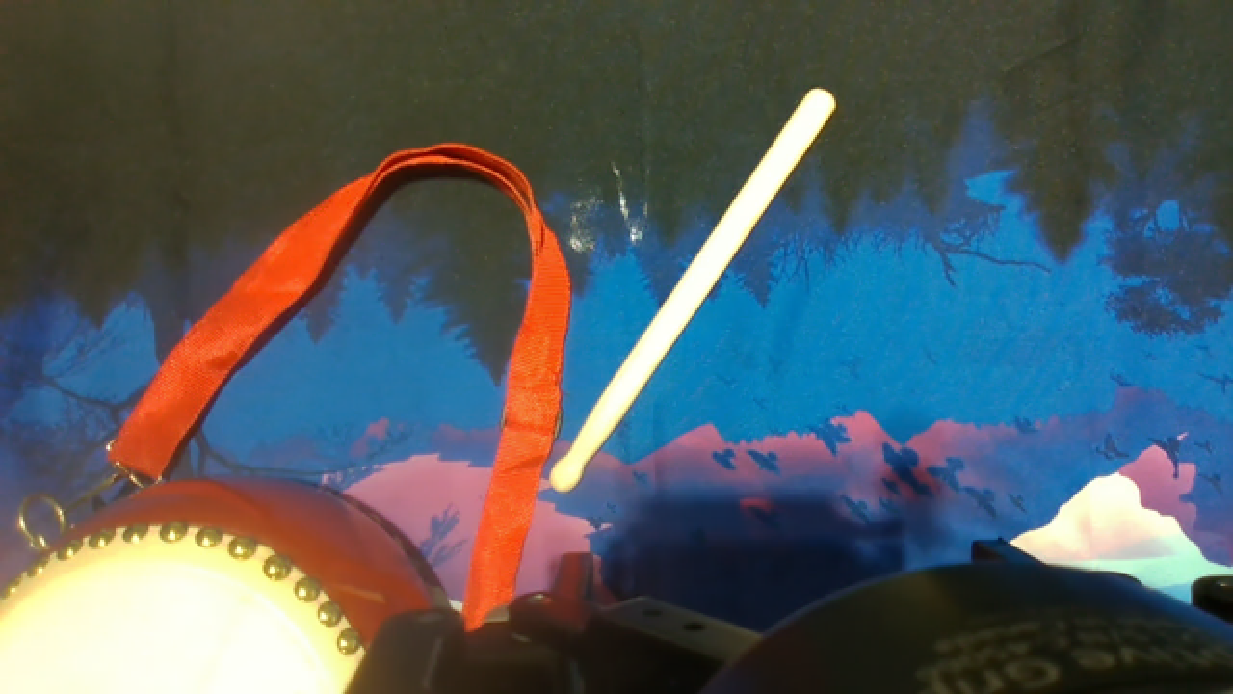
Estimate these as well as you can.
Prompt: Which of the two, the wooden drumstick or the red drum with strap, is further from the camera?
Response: the wooden drumstick

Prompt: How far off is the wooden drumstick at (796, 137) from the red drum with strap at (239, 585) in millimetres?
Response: 306 mm

